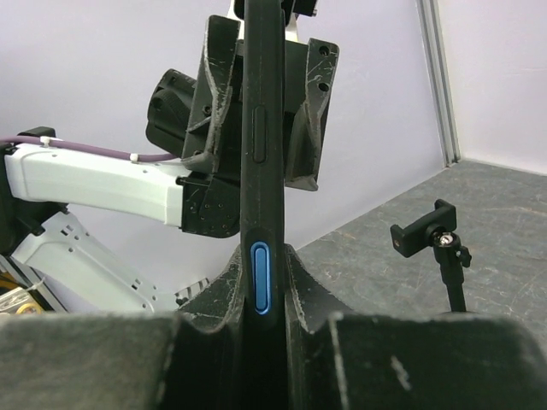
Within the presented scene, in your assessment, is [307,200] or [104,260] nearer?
[104,260]

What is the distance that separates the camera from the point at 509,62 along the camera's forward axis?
0.661m

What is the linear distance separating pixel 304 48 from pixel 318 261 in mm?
524

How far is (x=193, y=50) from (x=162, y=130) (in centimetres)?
41.0

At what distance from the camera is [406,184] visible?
0.903m

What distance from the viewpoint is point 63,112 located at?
0.603 meters

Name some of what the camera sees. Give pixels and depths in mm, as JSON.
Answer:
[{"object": "phone", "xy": [261, 128], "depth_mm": 96}]

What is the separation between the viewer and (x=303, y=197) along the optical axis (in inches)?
32.29

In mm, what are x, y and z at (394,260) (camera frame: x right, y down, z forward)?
(224, 101, 611)

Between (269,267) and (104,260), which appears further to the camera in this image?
(104,260)

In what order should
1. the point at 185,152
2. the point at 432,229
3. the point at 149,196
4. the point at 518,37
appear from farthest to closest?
the point at 518,37 > the point at 432,229 > the point at 149,196 > the point at 185,152

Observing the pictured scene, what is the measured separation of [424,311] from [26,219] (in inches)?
20.70

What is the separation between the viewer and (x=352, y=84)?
77.4cm

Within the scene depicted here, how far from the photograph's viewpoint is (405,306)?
512 millimetres

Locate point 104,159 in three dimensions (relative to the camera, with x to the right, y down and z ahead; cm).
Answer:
(-17.1, -4.7, 33.9)

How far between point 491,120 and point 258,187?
0.857 m

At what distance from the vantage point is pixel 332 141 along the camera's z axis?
800 mm

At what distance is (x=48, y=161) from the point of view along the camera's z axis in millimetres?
328
